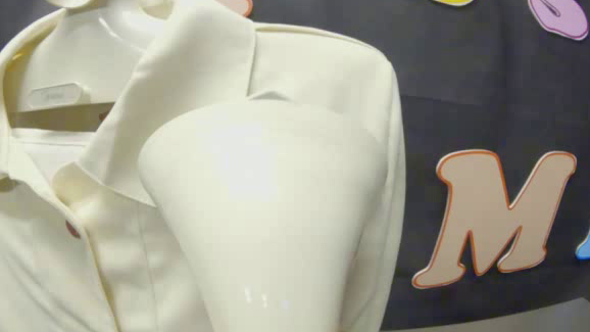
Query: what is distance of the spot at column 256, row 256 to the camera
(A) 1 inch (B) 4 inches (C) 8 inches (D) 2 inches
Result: (B)
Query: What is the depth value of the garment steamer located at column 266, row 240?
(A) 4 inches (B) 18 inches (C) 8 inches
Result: (A)
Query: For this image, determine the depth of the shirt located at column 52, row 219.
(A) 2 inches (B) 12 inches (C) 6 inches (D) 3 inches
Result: (C)
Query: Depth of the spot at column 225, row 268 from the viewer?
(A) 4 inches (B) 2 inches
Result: (A)
